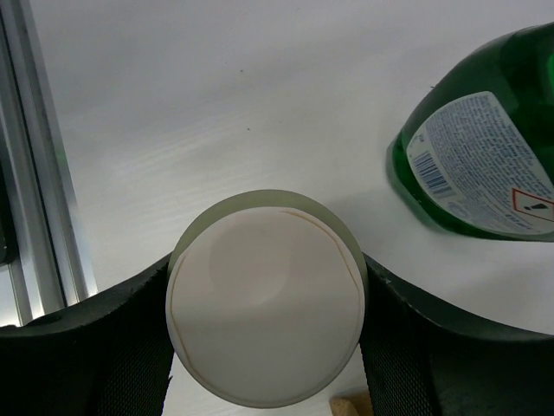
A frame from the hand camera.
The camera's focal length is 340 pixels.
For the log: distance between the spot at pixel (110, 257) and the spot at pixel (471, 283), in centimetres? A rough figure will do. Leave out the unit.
25
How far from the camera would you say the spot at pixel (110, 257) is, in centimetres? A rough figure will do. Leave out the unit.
24
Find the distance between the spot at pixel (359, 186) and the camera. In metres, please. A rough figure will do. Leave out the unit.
0.24
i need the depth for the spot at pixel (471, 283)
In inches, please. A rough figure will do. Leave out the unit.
9
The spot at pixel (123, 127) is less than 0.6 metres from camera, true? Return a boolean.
true
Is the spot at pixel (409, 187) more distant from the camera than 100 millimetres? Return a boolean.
true
